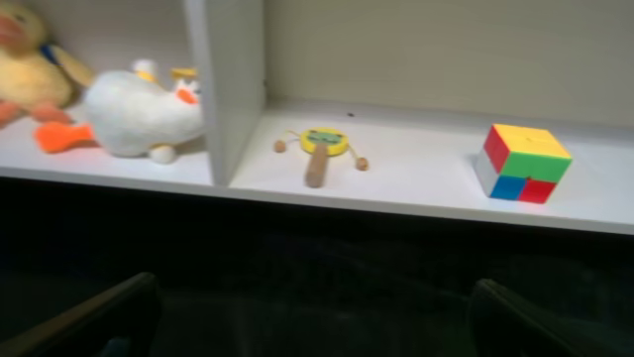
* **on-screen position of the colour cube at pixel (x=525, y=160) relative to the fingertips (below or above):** above
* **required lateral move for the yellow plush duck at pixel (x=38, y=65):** left
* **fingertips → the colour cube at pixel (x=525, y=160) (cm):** 24.1
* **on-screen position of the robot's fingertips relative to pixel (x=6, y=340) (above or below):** above
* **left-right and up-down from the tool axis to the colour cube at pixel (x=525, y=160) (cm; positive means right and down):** (16.7, 3.5)
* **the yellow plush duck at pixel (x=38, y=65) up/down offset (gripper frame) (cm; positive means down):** -1.9
